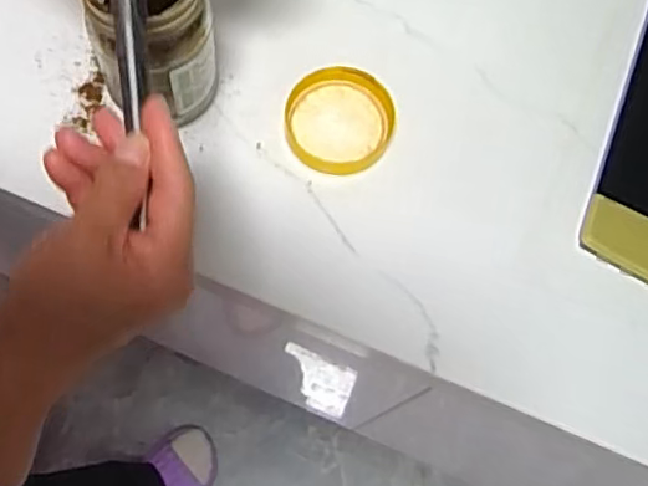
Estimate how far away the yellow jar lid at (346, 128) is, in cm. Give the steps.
Endpoints: (283, 119), (396, 119)
Physical size ~ 7.6 cm
Size in the image = 396 - 283 = 113 px
Focal length ~ 750 px
Depth = focal length * physical size / size in the image = 750 * 7.6 / 113 = 50.4 cm
